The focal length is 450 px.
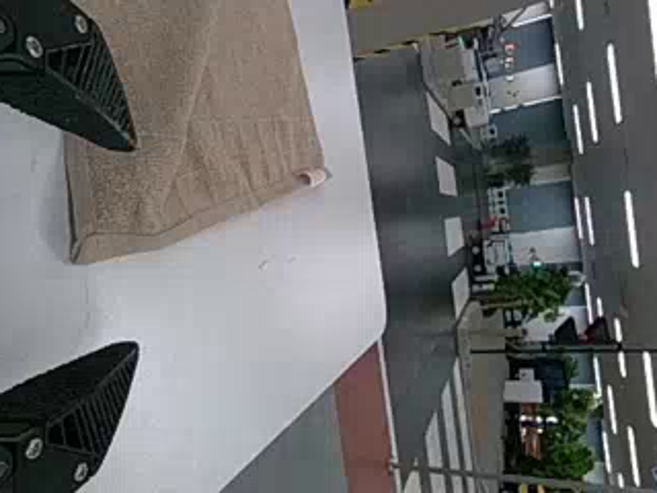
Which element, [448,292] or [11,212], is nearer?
[11,212]

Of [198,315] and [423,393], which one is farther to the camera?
[423,393]

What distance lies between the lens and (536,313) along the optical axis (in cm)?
835.6

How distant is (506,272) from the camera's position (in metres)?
9.321

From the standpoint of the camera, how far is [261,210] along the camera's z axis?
0.375 metres

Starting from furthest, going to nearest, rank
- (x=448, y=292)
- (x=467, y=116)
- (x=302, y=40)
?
(x=467, y=116) > (x=448, y=292) > (x=302, y=40)

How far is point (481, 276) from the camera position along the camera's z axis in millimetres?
9167

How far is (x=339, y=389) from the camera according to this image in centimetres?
257.0

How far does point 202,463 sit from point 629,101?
8317 millimetres

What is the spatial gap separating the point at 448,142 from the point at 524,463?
22.061ft

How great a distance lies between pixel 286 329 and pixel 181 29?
0.247m

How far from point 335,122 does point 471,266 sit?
8908 mm

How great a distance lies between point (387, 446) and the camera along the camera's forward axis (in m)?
3.181

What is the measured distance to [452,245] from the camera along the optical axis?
279.95 inches

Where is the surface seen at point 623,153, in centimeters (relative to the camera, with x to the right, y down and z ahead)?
(480.3, -152.8, 746.9)

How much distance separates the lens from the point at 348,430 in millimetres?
2642

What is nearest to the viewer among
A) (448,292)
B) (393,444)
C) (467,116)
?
(393,444)

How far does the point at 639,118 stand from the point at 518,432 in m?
7.476

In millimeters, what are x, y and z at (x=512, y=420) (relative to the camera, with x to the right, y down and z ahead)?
(4515, 4285, 11189)

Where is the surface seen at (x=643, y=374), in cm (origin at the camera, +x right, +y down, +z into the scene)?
(525.4, 214.7, 766.6)

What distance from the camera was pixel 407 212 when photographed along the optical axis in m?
4.557

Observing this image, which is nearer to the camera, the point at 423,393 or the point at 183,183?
the point at 183,183

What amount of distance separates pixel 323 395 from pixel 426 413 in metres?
2.298
